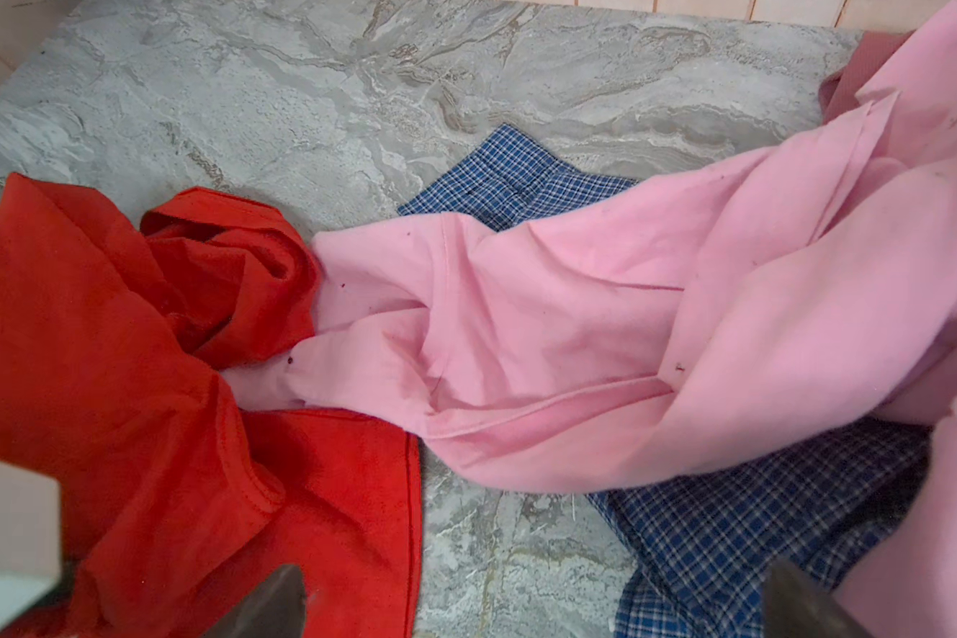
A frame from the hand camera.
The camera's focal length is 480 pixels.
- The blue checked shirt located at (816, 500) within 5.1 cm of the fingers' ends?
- No
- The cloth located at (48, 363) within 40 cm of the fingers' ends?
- Yes
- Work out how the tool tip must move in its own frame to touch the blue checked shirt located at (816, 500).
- 9.9 cm right, 4.2 cm down and 5.9 cm forward
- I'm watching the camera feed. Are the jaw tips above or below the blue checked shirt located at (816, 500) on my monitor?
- Below
